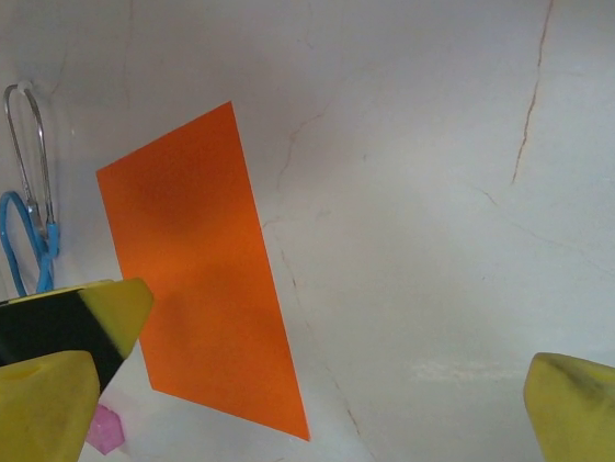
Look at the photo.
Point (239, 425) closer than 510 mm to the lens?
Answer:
yes
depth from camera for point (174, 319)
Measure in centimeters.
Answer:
approx. 32.8 cm
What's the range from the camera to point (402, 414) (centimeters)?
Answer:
approx. 20.0 cm
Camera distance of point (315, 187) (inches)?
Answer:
approx. 8.1 in
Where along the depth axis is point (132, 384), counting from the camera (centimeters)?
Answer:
approx. 41.5 cm
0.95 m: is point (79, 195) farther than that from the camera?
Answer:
no
